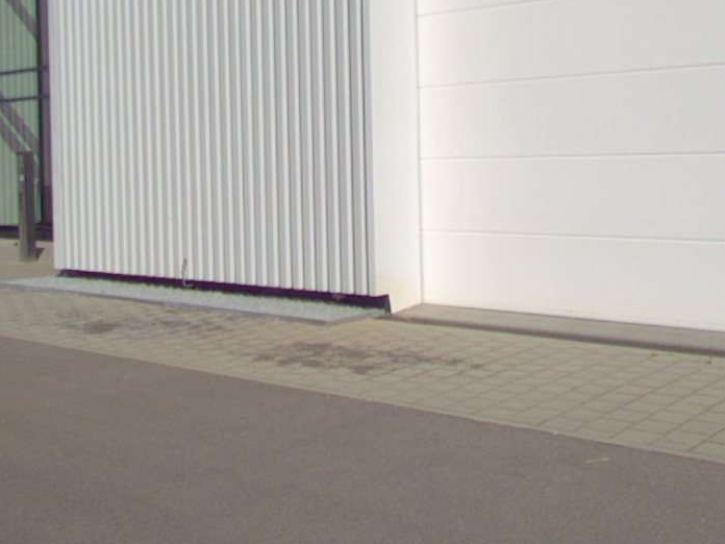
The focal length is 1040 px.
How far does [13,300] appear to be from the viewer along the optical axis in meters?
10.5

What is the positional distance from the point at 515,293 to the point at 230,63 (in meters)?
3.36

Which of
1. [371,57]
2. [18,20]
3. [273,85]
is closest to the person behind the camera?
[371,57]

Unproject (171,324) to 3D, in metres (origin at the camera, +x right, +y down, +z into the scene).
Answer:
(-1.60, 0.41, 8.75)

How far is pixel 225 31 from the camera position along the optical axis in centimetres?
949

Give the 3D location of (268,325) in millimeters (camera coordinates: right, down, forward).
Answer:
(-763, 411, 8479)

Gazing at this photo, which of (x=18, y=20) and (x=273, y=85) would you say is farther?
(x=18, y=20)

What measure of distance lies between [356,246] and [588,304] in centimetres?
194

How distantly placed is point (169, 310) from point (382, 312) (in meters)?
2.02

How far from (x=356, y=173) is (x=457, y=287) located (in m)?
1.28

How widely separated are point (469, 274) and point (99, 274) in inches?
170

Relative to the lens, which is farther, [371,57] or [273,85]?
[273,85]

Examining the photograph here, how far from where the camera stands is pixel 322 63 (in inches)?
345

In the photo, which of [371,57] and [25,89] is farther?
[25,89]

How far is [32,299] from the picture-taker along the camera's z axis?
1054cm

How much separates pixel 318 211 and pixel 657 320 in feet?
9.65

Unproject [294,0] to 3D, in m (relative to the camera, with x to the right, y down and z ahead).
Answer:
(-0.59, -2.31, 8.91)

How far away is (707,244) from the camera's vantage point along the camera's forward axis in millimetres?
7431

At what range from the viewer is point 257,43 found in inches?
363

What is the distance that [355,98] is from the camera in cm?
857

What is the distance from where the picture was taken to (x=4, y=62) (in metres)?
20.1

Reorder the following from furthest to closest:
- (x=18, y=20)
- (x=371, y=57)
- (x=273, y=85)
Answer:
1. (x=18, y=20)
2. (x=273, y=85)
3. (x=371, y=57)

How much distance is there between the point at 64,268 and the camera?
14.1 metres
